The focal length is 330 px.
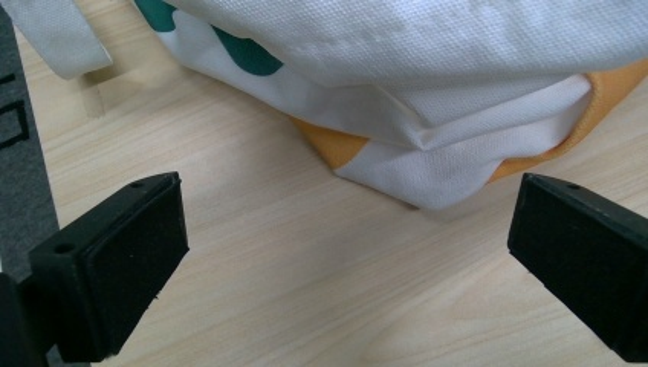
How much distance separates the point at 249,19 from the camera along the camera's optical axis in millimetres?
86

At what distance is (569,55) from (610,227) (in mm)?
42

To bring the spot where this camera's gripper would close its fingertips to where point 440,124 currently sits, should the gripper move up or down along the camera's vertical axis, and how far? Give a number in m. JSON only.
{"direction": "up", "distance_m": 0.022}

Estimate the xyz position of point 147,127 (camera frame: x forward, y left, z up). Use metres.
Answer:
(0.171, 0.091, 0.029)

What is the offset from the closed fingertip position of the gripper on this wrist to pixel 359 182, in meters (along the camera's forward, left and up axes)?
(0.044, -0.007, 0.002)

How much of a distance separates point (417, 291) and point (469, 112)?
8.3 cm

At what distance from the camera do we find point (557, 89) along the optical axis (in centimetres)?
10.7

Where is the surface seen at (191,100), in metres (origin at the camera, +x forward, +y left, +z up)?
(0.174, 0.069, 0.044)

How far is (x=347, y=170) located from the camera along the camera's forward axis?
151mm

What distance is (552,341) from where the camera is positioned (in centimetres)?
14.1

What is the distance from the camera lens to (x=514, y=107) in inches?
4.29

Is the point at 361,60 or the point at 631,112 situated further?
the point at 631,112

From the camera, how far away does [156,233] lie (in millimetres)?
78

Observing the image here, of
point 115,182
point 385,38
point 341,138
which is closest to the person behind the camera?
point 385,38

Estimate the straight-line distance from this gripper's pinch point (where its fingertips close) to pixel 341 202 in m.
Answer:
0.047

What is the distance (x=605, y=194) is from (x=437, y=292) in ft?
0.304

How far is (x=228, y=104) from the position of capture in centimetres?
17.2

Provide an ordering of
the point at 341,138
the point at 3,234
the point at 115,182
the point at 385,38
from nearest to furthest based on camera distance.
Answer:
the point at 385,38, the point at 341,138, the point at 115,182, the point at 3,234

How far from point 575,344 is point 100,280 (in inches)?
6.93

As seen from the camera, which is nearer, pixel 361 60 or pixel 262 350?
pixel 361 60

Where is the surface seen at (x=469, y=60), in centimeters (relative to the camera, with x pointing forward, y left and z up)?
(8.2, -3.6, 3.1)

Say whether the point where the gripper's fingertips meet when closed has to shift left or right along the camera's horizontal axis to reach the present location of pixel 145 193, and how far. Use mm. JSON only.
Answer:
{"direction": "left", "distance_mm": 51}

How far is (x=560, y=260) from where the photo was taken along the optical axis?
7.8cm

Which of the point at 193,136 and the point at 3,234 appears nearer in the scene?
the point at 193,136

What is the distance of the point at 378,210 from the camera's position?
0.157 metres

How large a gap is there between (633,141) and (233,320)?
0.208 metres

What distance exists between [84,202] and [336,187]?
0.125 metres
